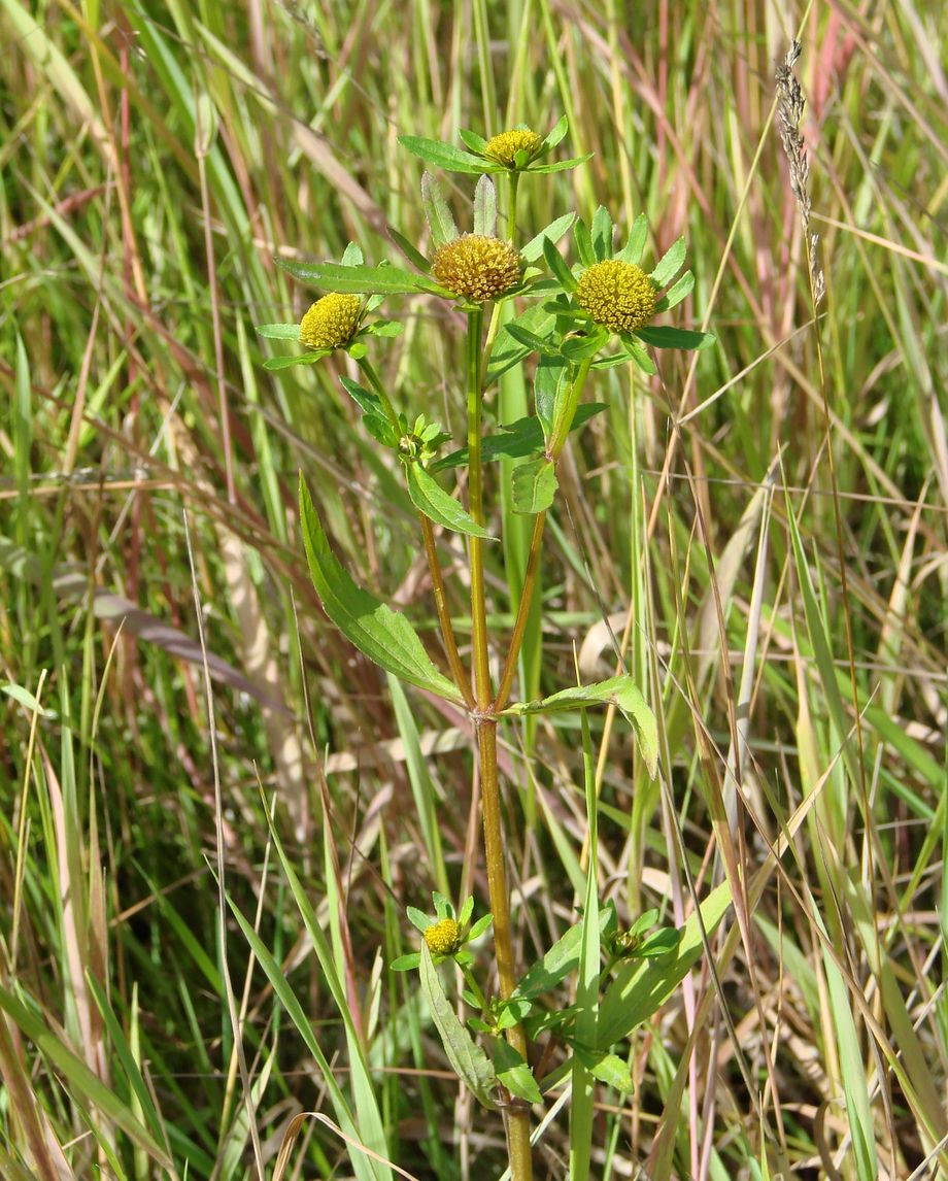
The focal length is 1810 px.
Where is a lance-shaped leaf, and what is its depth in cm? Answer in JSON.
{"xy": [366, 612], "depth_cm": 34.3}
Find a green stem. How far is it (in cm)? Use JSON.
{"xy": [476, 506], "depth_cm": 32.6}
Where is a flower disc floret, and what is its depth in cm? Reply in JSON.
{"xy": [477, 267], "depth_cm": 30.8}
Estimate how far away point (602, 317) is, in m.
0.313
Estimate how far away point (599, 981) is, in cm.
34.2
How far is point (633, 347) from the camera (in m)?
0.312
